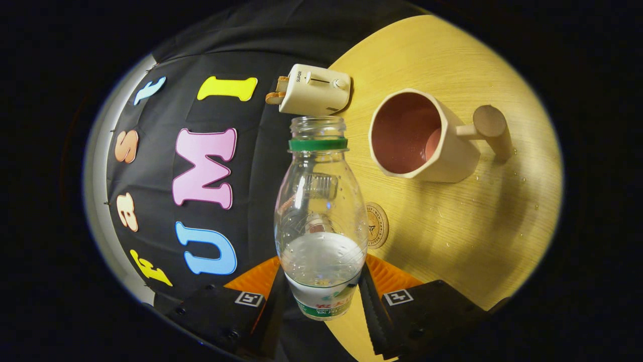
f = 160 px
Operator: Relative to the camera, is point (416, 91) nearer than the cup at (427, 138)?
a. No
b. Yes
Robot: b
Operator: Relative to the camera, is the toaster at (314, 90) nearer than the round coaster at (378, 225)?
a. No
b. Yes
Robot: a
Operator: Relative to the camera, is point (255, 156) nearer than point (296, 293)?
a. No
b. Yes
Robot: a
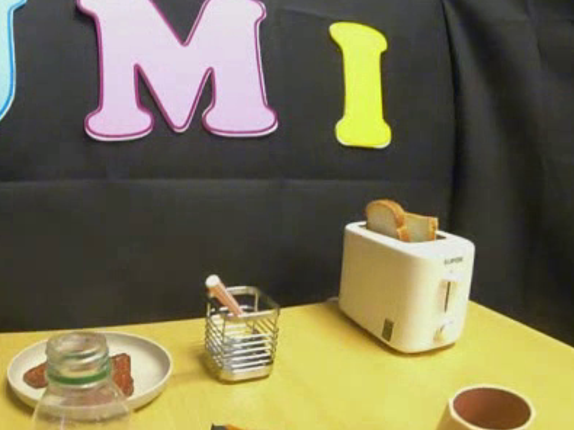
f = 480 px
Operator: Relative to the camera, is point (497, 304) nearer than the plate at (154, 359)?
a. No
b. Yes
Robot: a
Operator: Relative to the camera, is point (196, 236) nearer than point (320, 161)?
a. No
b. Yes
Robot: b
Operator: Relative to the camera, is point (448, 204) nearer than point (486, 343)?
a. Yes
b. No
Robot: b
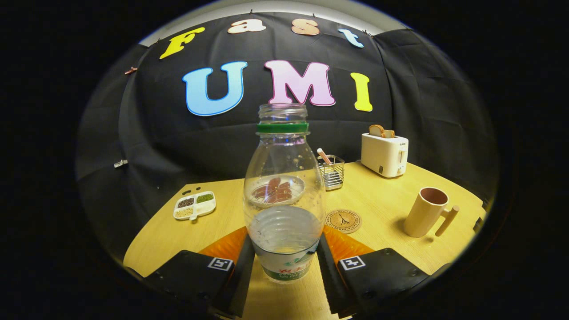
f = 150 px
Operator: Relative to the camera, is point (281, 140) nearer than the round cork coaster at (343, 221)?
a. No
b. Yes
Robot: b
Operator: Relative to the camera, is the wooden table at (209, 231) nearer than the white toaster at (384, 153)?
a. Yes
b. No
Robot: a
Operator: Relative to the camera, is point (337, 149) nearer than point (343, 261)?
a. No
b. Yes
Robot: a
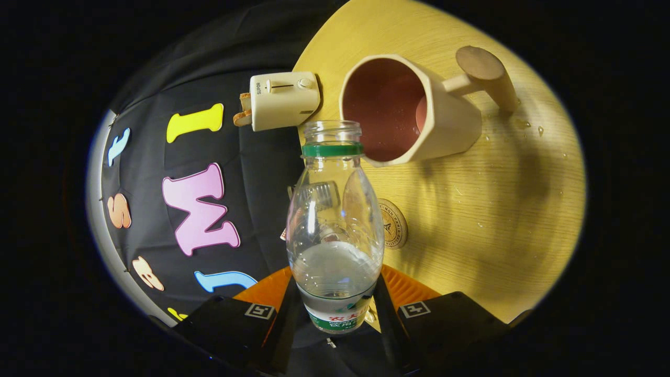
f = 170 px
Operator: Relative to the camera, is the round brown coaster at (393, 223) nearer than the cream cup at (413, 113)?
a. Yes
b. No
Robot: b
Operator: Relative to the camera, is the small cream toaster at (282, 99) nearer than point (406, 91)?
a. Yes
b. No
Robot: b
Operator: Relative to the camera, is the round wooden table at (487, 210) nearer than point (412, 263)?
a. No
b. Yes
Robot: b
